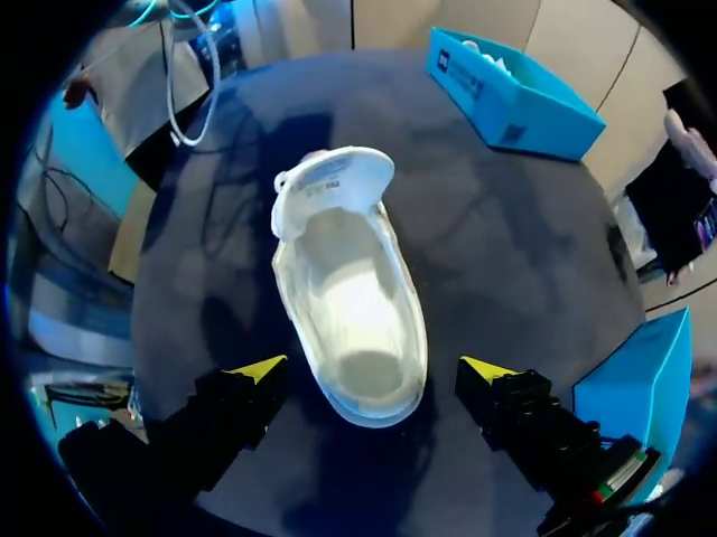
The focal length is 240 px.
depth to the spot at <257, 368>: 8.6 cm
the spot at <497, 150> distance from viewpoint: 33.7 cm
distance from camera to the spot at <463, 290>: 25.4 cm
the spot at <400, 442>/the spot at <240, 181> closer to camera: the spot at <400, 442>
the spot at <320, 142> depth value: 32.5 cm
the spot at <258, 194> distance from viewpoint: 29.1 cm
